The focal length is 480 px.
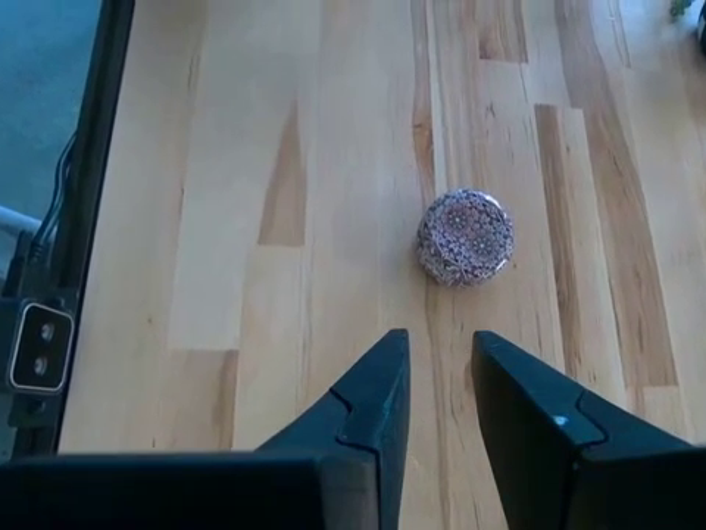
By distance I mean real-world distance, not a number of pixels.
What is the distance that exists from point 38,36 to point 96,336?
3.902 ft

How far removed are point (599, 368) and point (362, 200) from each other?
208mm

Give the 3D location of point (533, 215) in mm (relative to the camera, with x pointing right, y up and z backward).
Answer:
(139, 38, -353)

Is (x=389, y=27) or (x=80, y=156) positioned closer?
(x=80, y=156)

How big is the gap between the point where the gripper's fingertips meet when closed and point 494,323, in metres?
0.23

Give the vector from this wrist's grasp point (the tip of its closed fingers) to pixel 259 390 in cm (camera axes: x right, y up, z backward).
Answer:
(-8.0, -6.0, -19.8)

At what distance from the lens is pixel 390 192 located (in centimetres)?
35.0

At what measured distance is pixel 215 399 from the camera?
0.991 ft

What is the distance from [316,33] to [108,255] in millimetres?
229

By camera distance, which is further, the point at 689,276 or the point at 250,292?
the point at 689,276

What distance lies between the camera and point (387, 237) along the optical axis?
13.38 inches

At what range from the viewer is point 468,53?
391 mm

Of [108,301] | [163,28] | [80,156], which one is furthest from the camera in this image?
[163,28]

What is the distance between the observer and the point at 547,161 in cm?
36.8

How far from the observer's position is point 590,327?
331 millimetres

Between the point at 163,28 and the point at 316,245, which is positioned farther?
the point at 163,28

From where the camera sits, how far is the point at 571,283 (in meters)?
0.34

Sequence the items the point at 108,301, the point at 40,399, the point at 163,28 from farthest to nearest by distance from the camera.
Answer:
1. the point at 163,28
2. the point at 108,301
3. the point at 40,399

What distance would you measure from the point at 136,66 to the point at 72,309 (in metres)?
0.18

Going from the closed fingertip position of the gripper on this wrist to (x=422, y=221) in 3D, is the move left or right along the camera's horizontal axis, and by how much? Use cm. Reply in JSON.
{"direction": "right", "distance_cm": 2.4}

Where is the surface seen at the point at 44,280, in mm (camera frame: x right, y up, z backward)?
(-177, -9, -294)

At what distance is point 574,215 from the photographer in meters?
0.36

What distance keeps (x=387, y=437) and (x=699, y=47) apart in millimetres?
529

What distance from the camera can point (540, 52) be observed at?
1.306 ft

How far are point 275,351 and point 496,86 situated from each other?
27.4 centimetres

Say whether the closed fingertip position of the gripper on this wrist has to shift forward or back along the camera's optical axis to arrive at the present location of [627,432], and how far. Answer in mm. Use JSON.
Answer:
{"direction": "back", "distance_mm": 50}

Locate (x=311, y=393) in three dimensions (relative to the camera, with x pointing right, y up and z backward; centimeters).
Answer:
(-2.6, -8.2, -30.6)
